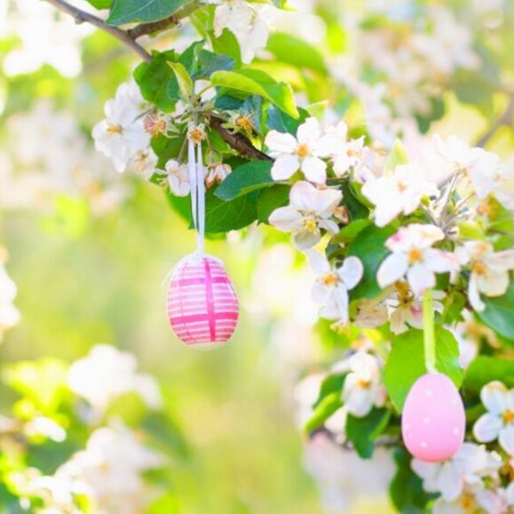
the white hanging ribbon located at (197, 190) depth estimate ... 672 mm
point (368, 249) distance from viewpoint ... 622 mm
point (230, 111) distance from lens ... 681 mm
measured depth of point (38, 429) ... 1036 mm
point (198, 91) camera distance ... 693 mm
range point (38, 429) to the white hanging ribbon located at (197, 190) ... 406 mm
